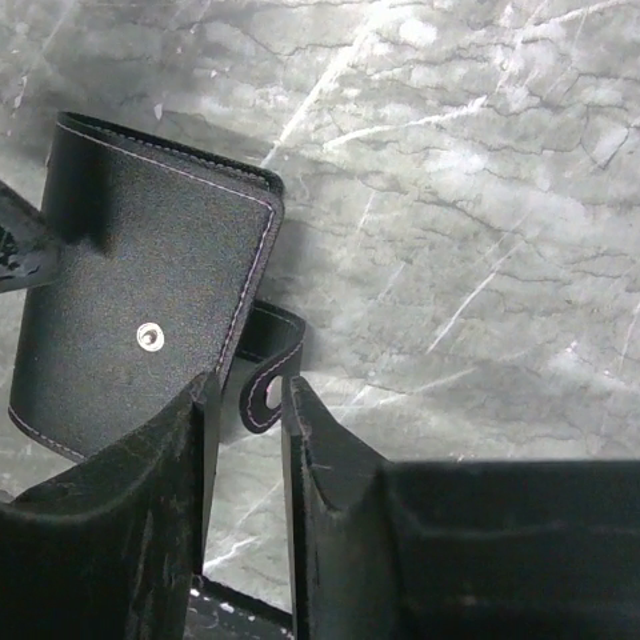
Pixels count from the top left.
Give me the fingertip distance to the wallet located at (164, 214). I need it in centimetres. 6.0 centimetres.
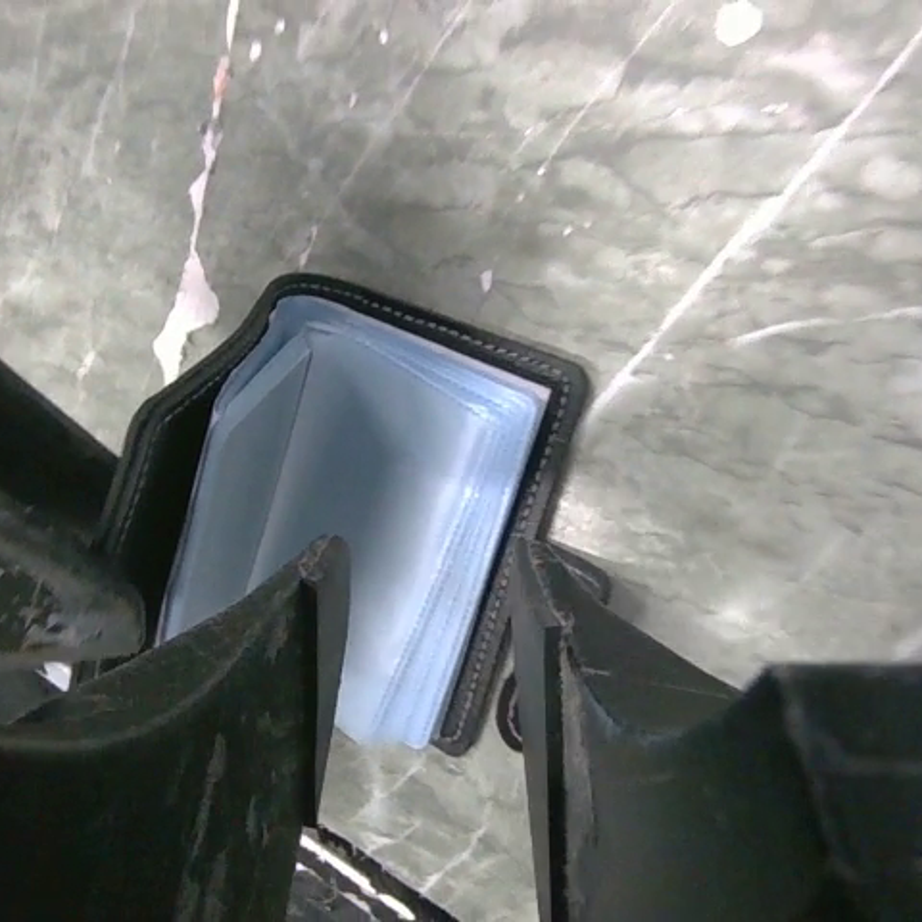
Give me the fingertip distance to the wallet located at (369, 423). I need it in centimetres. 5.2 centimetres.
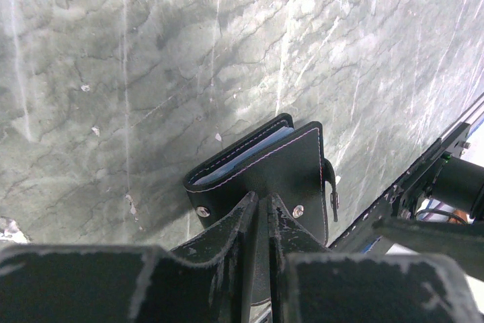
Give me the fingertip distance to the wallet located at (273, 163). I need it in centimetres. 1.8 centimetres.
